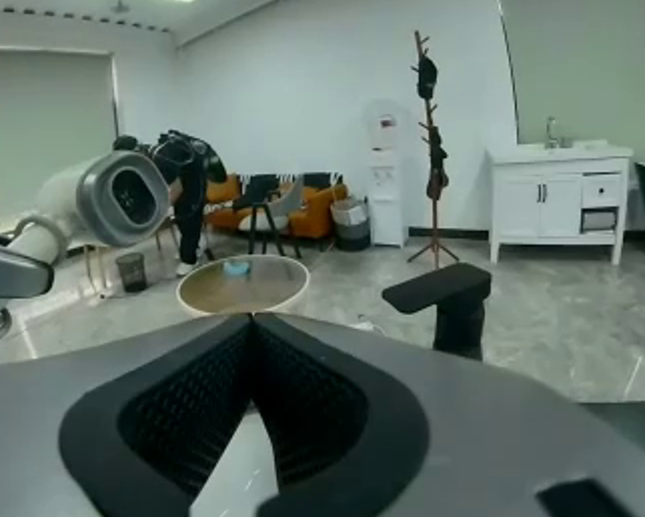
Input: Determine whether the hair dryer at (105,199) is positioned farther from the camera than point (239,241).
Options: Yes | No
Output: No
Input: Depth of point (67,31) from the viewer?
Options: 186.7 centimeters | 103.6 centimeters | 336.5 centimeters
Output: 186.7 centimeters
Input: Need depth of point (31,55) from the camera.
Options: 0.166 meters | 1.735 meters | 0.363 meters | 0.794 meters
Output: 1.735 meters
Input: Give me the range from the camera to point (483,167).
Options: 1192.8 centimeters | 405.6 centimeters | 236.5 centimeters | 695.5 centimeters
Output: 236.5 centimeters
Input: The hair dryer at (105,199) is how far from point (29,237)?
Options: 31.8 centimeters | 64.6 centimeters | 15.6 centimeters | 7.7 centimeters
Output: 7.7 centimeters
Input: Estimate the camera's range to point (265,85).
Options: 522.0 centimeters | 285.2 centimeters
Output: 285.2 centimeters
